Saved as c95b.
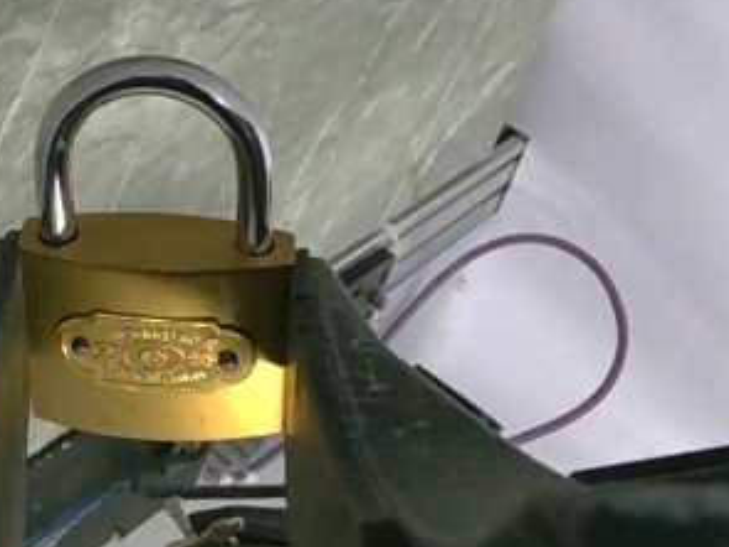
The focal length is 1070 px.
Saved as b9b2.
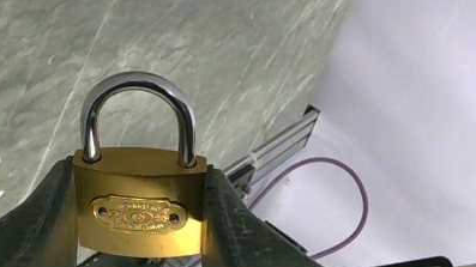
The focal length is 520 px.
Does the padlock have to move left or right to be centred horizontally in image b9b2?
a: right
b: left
a
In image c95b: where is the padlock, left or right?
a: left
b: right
a
